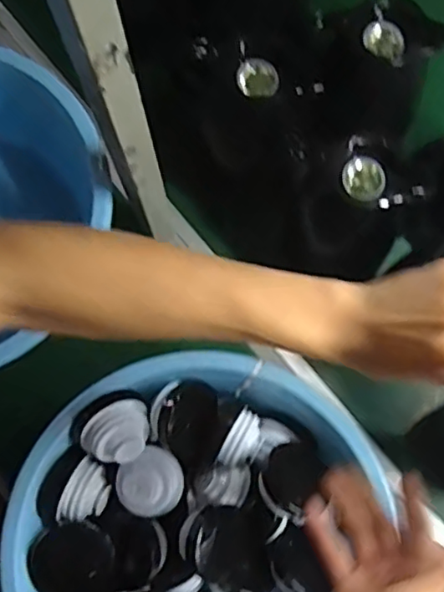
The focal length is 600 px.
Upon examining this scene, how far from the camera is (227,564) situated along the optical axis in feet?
2.036

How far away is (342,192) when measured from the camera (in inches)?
24.05

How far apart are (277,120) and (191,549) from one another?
0.455 m

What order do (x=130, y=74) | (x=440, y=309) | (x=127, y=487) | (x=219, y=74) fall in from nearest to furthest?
(x=440, y=309) < (x=130, y=74) < (x=127, y=487) < (x=219, y=74)

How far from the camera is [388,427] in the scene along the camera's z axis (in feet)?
2.334

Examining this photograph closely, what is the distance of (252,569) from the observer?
2.056 feet

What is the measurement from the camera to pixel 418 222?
642 millimetres

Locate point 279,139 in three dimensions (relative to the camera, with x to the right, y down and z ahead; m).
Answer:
(0.063, -0.170, 0.678)

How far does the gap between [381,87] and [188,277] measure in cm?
41.7

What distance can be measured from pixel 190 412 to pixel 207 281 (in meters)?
0.281

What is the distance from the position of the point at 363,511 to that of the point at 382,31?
1.577 ft

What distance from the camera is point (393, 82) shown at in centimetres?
67.7

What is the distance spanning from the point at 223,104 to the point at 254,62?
6.0 centimetres

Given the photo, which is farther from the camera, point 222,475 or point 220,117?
point 220,117

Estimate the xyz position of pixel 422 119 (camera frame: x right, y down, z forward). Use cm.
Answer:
(23.0, -19.9, 70.8)

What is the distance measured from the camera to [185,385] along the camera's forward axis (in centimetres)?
59.9

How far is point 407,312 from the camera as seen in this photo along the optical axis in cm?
35.9

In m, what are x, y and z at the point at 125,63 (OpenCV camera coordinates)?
(-0.068, -0.161, 0.443)

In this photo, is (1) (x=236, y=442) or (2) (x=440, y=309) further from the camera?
(1) (x=236, y=442)

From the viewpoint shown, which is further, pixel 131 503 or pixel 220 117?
pixel 220 117

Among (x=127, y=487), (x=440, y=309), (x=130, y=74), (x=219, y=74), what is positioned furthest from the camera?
(x=219, y=74)

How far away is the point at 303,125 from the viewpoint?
0.672 meters

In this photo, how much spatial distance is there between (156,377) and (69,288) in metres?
0.267
